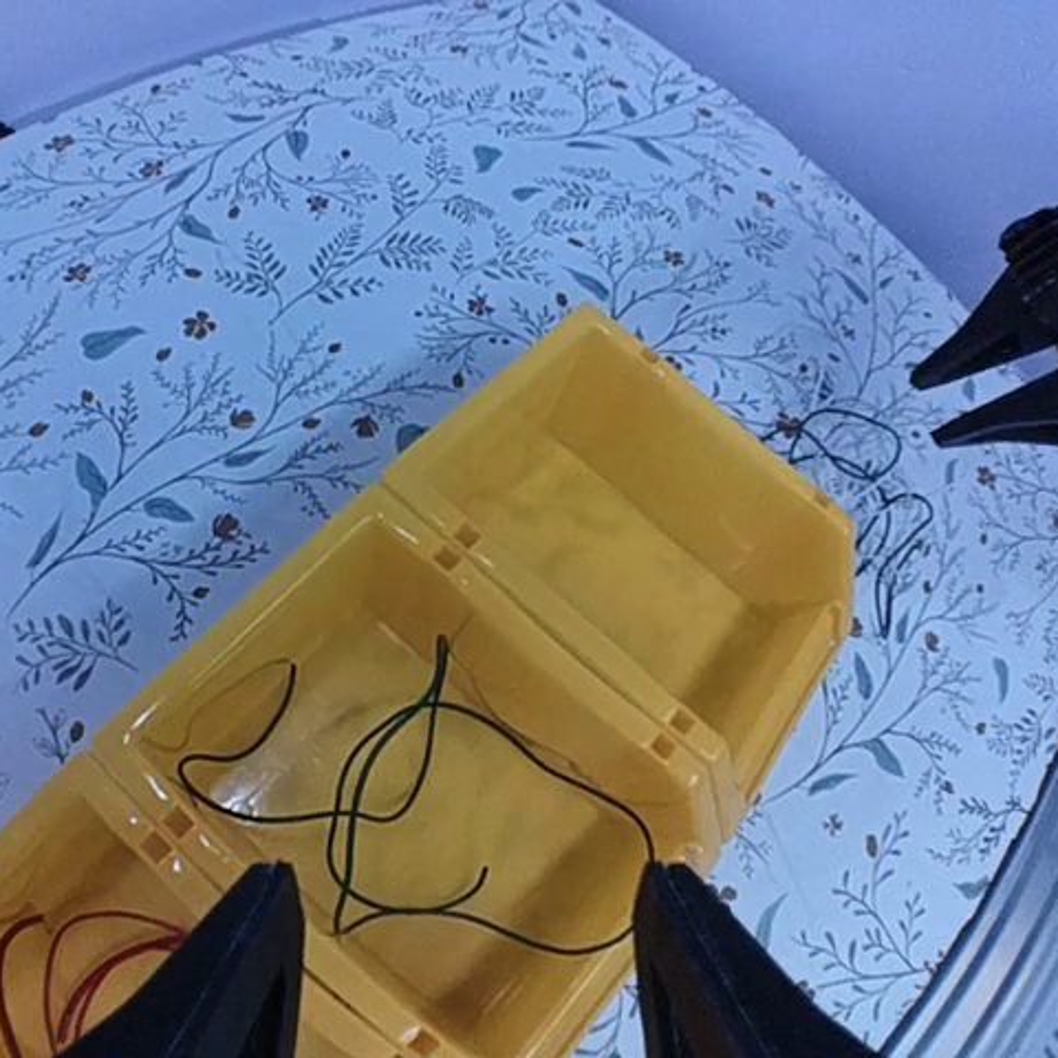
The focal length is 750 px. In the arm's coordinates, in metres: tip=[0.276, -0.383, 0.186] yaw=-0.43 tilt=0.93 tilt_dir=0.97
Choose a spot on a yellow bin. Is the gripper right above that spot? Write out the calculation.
Yellow bin: at (825, 514)
Where the gripper would land: (364, 880)
Offset right in the picture ≈ 0.164 m
Offset up in the picture ≈ 0.126 m
Picture right, in the arm's axes = (cos(yaw), sin(yaw)) = (cos(-0.43), sin(-0.43)) = (0.909, -0.417)
Picture up, in the arm's axes = (-sin(yaw), cos(yaw)) = (0.417, 0.909)
Move = offset right × picture right + offset up × picture up = 0.164 × (0.909, -0.417) + 0.126 × (0.417, 0.909) = (0.202, 0.046) m
Target = tip + move = (0.276, -0.383) + (0.202, 0.046) = (0.478, -0.337) m
Length of the move = √(0.202² + 0.046²) = 0.207 m
Lined up (within 0.02 m)? 0.207 ≥ 0.02, so no
